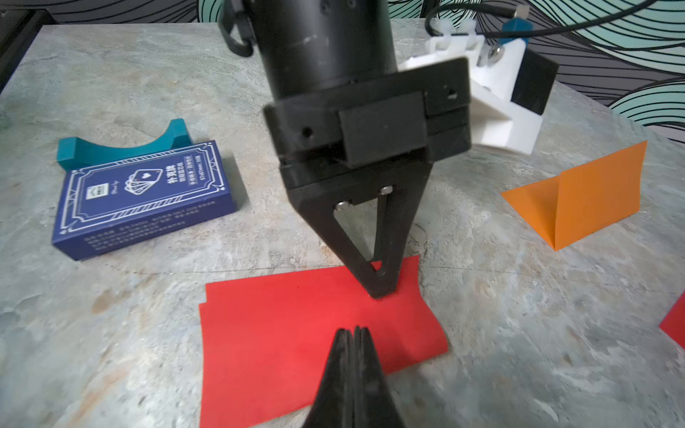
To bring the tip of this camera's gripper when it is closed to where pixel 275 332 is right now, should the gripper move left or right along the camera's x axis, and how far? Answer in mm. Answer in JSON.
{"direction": "left", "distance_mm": 40}

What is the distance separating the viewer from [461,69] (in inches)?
3.14

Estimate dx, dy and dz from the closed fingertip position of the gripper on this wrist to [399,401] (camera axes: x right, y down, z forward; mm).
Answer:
(24, 35, 21)

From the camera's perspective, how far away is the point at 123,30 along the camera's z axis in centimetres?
35.6

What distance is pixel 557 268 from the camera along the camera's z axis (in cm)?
17.5

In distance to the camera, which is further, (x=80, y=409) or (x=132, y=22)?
(x=132, y=22)

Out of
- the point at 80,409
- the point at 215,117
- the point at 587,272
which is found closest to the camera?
the point at 80,409

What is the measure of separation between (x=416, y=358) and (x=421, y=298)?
32 mm

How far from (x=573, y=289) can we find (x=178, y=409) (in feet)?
0.79

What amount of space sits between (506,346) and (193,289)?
7.22 inches

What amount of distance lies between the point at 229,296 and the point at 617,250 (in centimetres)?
28.8

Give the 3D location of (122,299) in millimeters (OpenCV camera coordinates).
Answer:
(-126, 46, 134)

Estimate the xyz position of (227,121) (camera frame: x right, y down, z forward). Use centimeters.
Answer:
(-12.4, -8.5, 24.4)

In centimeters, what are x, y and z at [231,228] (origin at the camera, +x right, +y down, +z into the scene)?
(-8.2, 1.1, 16.8)

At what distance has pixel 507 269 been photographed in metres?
0.17

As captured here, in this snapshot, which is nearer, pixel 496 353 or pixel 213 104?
pixel 496 353

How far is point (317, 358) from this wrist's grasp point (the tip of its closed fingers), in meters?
0.04

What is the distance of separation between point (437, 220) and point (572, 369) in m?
0.11

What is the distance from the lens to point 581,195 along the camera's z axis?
0.18 m

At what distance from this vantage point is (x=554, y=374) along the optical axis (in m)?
0.13

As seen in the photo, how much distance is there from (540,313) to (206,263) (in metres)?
0.21

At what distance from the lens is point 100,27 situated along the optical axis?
1.158 ft

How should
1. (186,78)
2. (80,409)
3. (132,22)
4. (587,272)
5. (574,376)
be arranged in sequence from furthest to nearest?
1. (132,22)
2. (186,78)
3. (587,272)
4. (574,376)
5. (80,409)

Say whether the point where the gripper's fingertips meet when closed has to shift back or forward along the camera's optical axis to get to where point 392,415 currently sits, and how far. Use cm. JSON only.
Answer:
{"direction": "back", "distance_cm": 3.7}

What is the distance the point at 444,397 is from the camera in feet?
0.39

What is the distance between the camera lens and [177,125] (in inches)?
7.58

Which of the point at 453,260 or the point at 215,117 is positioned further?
the point at 215,117
